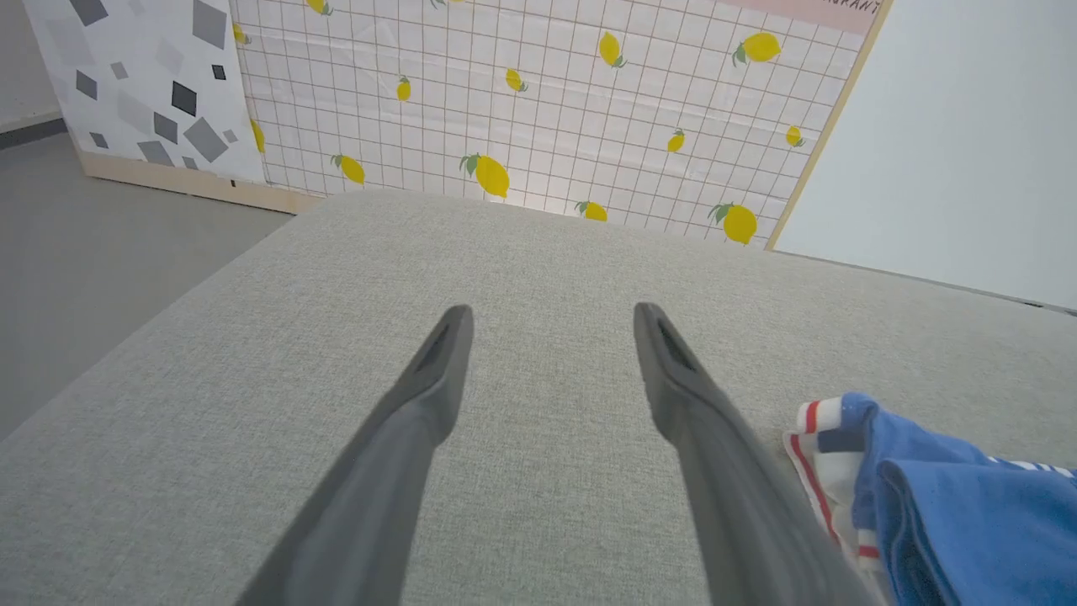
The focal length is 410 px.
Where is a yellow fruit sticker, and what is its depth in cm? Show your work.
Position in the image: (757, 49)
Edge pixels: (736, 50), (778, 45)
Span in pixels = √((778 − 736)² + (50 − 45)²) = 42 px
Actual span ≈ 7.7 cm
Depth = focal length × actual span / span in pixels = 410 × 7.7 / 42 = 75.2 cm
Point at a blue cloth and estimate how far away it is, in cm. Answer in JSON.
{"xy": [970, 516], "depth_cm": 15.8}
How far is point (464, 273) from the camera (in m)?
0.32
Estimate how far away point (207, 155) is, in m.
0.98
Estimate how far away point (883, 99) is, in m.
0.84
